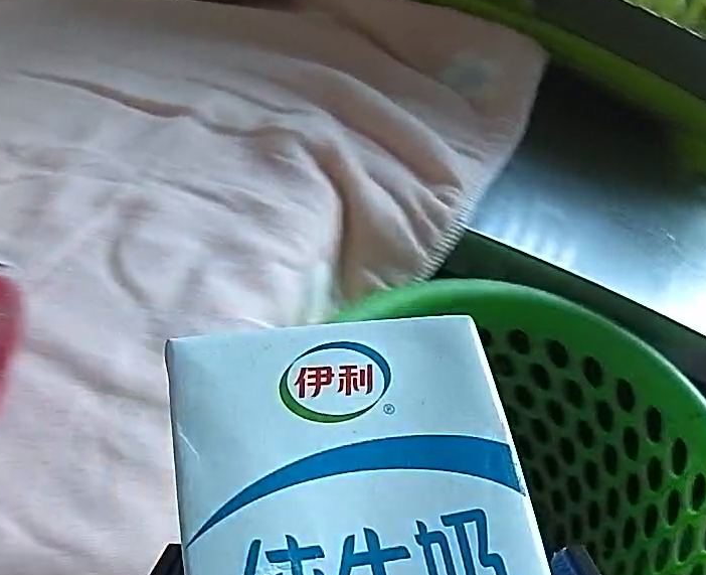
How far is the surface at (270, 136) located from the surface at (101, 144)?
0.083 m
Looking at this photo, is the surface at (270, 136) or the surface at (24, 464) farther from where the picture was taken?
the surface at (270, 136)
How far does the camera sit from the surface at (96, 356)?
0.196 m
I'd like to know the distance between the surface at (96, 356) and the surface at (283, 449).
0.120 m
